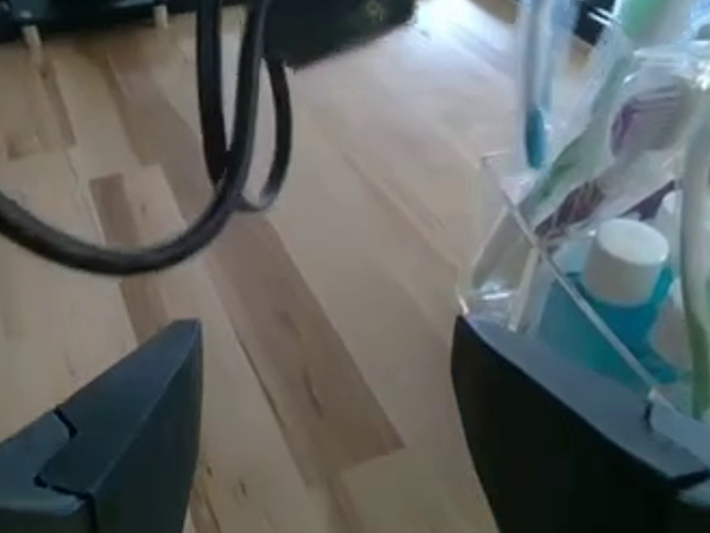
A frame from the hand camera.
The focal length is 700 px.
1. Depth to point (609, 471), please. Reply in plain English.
From the lens, point (609, 471) is about 71mm away.
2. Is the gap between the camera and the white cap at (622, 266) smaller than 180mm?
nope
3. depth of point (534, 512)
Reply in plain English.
Point (534, 512) has a depth from the camera of 86mm.
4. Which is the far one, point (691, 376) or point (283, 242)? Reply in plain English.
Between point (691, 376) and point (283, 242), the object deeper in the scene is point (283, 242).
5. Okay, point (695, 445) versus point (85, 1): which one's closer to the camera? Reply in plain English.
In this photo, of point (695, 445) and point (85, 1), the one closer to the camera is point (695, 445).
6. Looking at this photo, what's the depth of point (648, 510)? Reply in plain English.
From the lens, point (648, 510) is about 66mm away.
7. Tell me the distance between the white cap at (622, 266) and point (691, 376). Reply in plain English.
As the crow flies, the white cap at (622, 266) to point (691, 376) is 38mm.
